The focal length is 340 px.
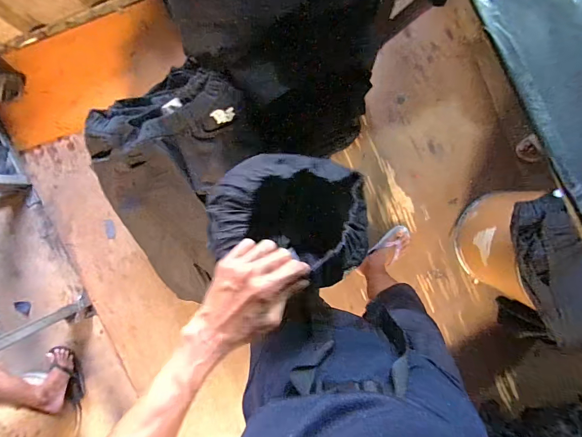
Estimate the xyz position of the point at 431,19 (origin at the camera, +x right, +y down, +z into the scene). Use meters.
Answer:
(0.539, -0.761, 1.296)

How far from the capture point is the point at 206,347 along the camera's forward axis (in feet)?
1.20

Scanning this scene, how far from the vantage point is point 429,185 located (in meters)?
1.34

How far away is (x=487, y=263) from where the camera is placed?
1.14m

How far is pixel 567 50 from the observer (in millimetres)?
487

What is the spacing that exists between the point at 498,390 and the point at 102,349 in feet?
5.53

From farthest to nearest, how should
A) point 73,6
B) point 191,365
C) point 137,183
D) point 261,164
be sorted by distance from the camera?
point 73,6 → point 137,183 → point 261,164 → point 191,365

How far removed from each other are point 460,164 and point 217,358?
1.27 meters

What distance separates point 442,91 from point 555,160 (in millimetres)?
1018

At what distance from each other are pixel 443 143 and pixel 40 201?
5.358 ft

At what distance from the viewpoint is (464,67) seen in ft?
4.26

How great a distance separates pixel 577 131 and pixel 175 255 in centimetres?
94.1

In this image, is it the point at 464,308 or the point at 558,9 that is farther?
the point at 464,308

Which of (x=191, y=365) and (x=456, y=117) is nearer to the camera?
(x=191, y=365)

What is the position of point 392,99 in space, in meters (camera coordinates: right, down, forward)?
(0.386, -0.450, 1.285)

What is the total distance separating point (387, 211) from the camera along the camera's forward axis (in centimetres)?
134.4

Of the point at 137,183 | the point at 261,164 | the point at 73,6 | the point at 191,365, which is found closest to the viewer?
the point at 191,365

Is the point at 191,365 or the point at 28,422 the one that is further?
the point at 28,422

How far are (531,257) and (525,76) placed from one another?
582mm

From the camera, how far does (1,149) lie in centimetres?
130.9

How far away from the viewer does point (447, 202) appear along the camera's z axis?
134.8 cm

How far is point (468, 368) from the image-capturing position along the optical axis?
4.779 ft

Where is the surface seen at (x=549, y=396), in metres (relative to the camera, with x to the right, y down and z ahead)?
(0.903, 0.619, 1.182)
